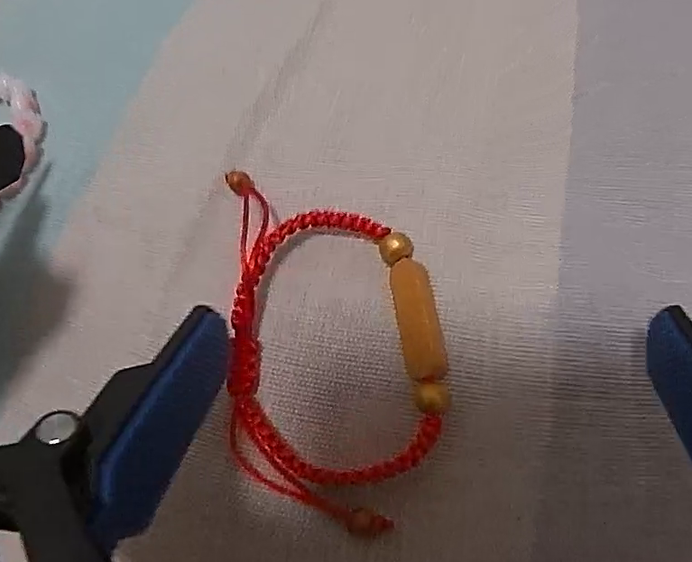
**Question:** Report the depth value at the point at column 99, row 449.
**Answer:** Roughly 7.5 cm.

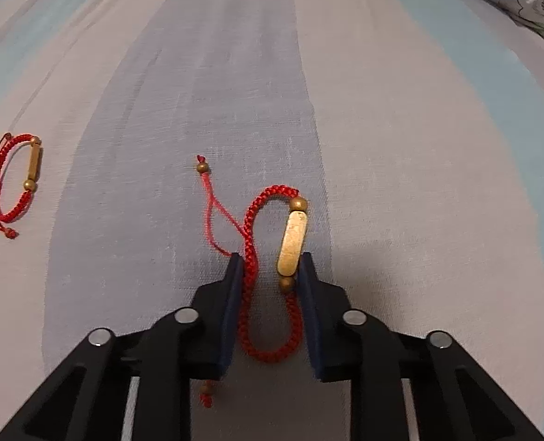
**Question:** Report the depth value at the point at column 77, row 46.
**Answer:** Roughly 20.0 cm.

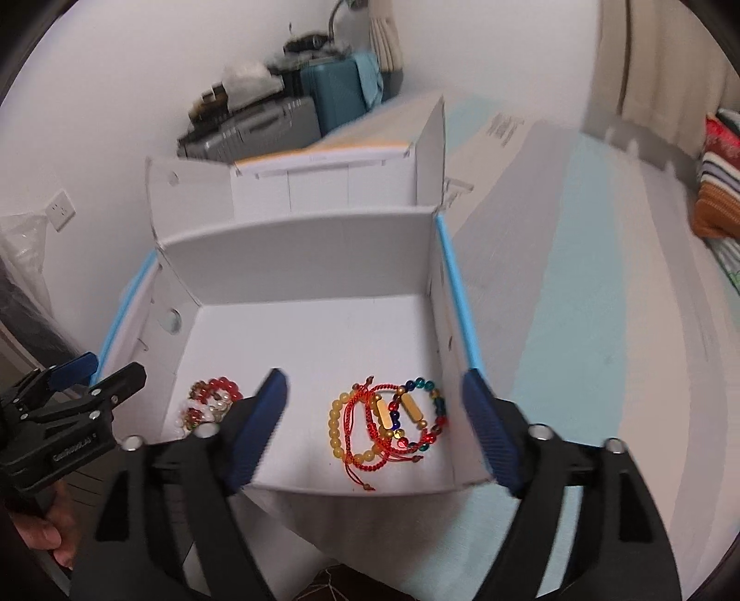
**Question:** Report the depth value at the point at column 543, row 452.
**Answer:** Roughly 6.0 cm.

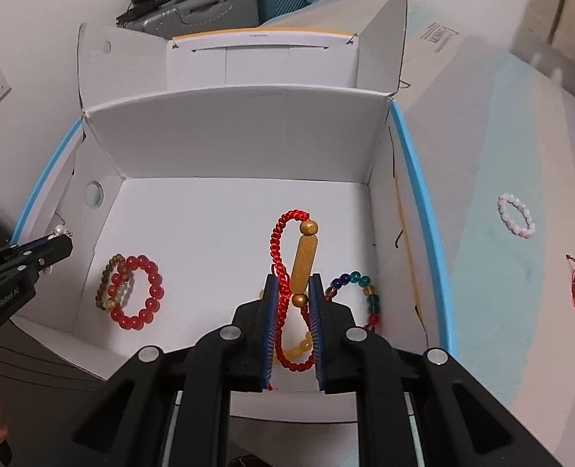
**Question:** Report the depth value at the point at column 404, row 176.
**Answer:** Roughly 17.0 cm.

